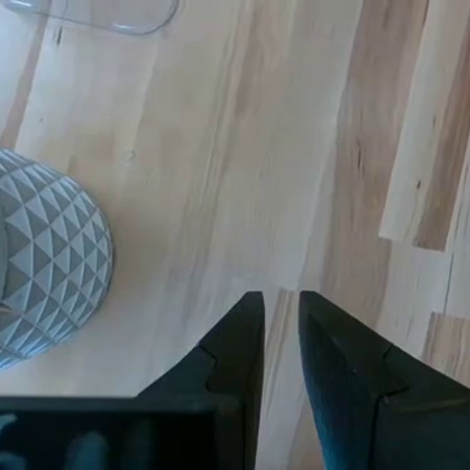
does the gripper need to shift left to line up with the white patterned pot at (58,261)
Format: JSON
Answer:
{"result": true}
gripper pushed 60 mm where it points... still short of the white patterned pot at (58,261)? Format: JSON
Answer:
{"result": true}
